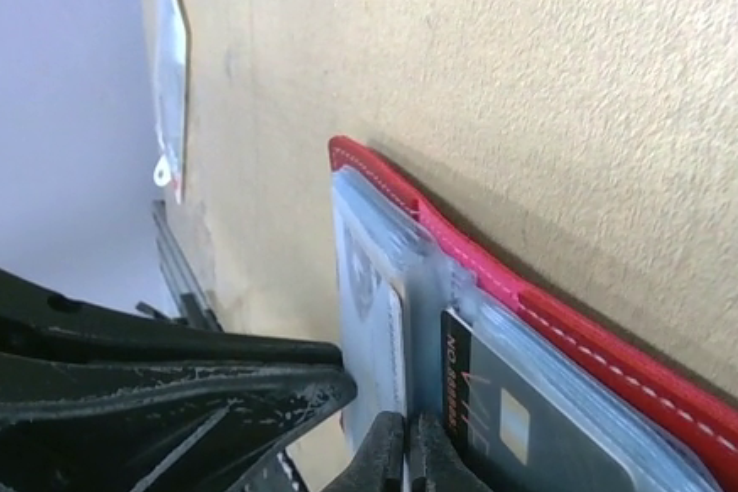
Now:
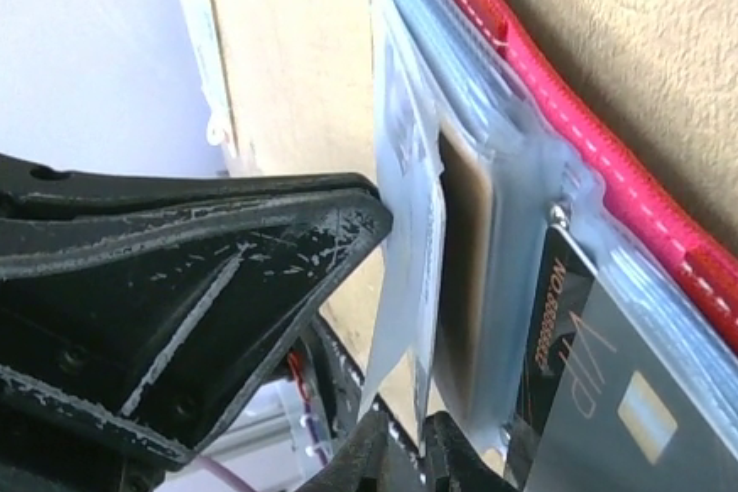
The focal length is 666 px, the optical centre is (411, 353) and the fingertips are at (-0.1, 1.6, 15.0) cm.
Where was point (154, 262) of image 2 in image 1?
[155, 407]
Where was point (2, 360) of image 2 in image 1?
[7, 482]
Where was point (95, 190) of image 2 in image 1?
[107, 327]
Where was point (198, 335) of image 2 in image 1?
[177, 465]
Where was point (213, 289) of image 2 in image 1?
[199, 432]
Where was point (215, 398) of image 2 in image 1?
out of view
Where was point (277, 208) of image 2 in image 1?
[268, 377]
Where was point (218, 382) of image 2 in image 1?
out of view
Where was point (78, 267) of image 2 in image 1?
[95, 414]
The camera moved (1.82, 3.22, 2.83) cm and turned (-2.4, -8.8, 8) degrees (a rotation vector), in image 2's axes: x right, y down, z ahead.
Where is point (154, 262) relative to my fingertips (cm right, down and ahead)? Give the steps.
In image 1: (155, 407)
Lens distortion: small
Corrected for the turn = (155, 407) rotated by (2.4, 8.8, -8) degrees = (275, 404)
Disparity in y = 404 - 262 = 142 px
Pixels from centre = 404 - 353 = 51 px
Depth = (focal length × move down - pixels from centre × move ahead) / disparity = (666 × 3.22 - 51 × 2.83) / 142 = (2144.52 - 144.33) / 142 = 2000.19 / 142 = 14.1 cm
Right of the camera = (x - centre x) × depth / focal length = (154 - 411) × 14.1 / 666 = -5.4 cm
Down from the camera = (y - centre y) × depth / focal length = (262 - 353) × 14.1 / 666 = -1.9 cm
Offset = (right, down, depth) - fingertips = (-5.4, -1.9, 14.1) - (-0.1, 1.6, 15.0) = (-5.3, -3.5, -0.9) cm
Is that point where the fingertips would close? no
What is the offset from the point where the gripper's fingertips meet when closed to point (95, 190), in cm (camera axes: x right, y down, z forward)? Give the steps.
In image 1: (107, 327)
Lens distortion: small
Corrected for the turn = (107, 327) rotated by (2.4, 8.8, -8) degrees = (220, 335)
Disparity in y = 335 - 190 = 145 px
Pixels from centre = 335 - 353 = -18 px
Depth = (focal length × move down - pixels from centre × move ahead) / disparity = (666 × 3.22 - (-18) × 2.83) / 145 = (2144.52 - (-50.94)) / 145 = 2195.46 / 145 = 15.1 cm
Right of the camera = (x - centre x) × depth / focal length = (95 - 411) × 15.1 / 666 = -7.2 cm
Down from the camera = (y - centre y) × depth / focal length = (190 - 353) × 15.1 / 666 = -3.7 cm
Offset = (right, down, depth) - fingertips = (-7.2, -3.7, 15.1) - (-0.1, 1.6, 15.0) = (-7.1, -5.3, 0.1) cm
Is that point where the fingertips would close? no
